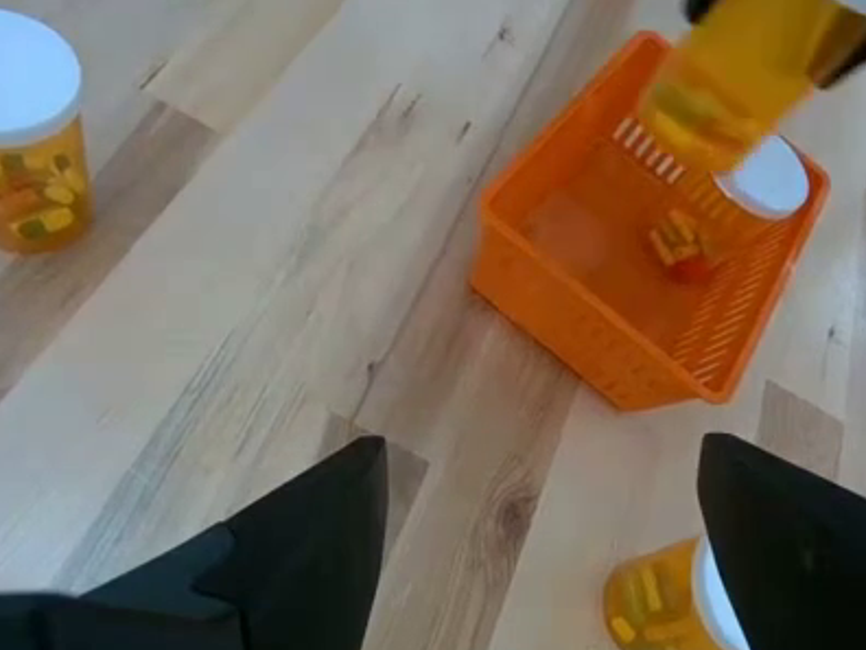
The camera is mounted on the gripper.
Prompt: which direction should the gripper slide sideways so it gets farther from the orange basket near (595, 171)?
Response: Left.

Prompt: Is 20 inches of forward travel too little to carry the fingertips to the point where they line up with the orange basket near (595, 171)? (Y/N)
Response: N.

